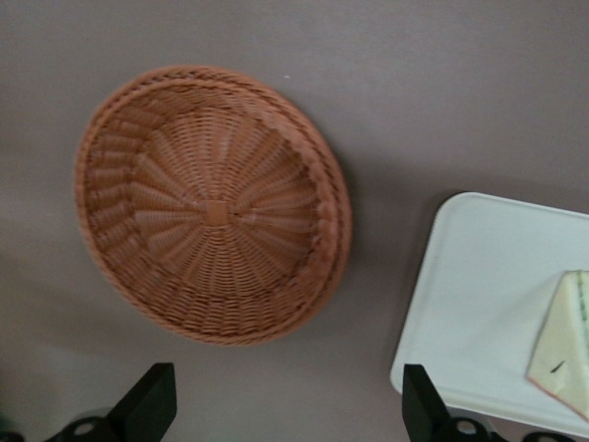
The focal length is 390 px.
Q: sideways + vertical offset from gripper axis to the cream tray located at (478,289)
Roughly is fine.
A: Right by 0.19 m, then down by 0.04 m
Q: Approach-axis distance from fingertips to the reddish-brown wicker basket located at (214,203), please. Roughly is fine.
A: 0.28 m
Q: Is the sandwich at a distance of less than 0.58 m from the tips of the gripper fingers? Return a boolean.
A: True
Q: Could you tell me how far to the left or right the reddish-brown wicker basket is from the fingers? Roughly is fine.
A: Left by 0.11 m
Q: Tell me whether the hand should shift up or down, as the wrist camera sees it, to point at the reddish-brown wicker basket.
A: Up
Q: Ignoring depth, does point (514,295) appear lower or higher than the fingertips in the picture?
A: Higher
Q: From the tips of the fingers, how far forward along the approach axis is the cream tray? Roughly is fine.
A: 0.26 m
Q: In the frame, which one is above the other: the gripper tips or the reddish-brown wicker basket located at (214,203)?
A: The reddish-brown wicker basket located at (214,203)
